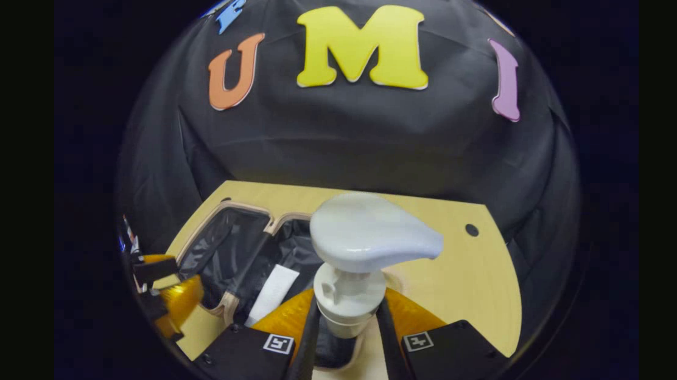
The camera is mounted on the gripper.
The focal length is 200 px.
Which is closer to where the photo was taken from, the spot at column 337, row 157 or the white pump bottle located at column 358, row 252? the white pump bottle located at column 358, row 252
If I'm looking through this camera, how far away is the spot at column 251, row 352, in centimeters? roughly 4.7 centimeters
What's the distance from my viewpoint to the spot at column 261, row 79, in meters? roughly 0.439 meters
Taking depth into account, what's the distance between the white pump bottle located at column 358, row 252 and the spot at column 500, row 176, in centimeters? roughly 76.0 centimeters
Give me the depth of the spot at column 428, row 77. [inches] roughly 16.9 inches
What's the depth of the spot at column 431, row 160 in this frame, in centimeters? roughly 57.6 centimeters
